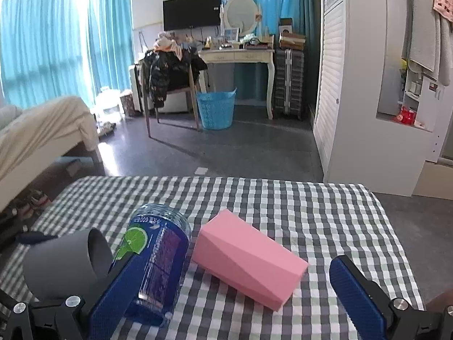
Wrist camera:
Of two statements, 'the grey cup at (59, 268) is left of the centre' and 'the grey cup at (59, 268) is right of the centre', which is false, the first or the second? the second
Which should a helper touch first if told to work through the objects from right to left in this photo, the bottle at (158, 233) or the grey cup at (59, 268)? the bottle
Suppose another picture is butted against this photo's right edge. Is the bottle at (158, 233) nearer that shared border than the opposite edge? no
